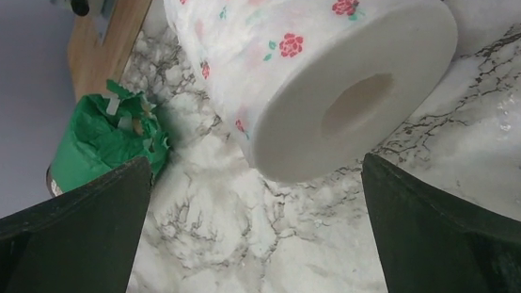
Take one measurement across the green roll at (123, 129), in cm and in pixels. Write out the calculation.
Physical size ≈ 10.6 cm
Opposite edges: (61, 140), (159, 124)
Size in pixels = √((159 - 61)² + (140 - 124)²) = 99 px
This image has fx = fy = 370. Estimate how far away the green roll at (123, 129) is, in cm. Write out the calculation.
Distance from the camera = focal length · physical size / size in pixels = 370 · 10.6 / 99 = 39.6 cm
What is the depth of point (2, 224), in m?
0.082
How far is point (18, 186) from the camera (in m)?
0.668
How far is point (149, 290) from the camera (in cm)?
47.0
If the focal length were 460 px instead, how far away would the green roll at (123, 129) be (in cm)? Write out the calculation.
Distance from the camera = focal length · physical size / size in pixels = 460 · 10.6 / 99 = 49.3 cm
